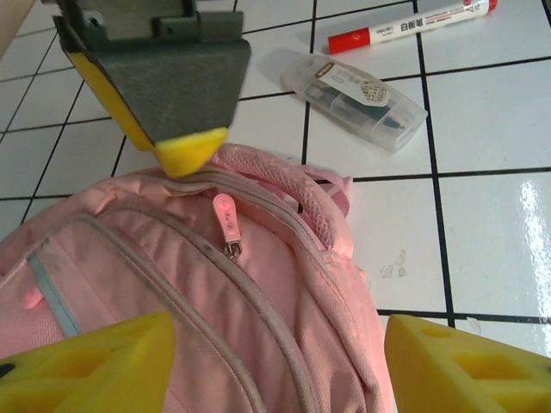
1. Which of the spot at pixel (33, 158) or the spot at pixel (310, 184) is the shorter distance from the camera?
spot at pixel (310, 184)
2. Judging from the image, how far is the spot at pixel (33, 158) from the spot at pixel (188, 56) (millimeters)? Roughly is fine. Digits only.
373
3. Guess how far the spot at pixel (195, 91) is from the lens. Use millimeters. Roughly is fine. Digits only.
135
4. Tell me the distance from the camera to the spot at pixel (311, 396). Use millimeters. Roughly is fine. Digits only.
142
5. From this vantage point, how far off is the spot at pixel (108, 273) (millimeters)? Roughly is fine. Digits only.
198
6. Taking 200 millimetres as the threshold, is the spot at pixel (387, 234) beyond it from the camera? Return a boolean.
True
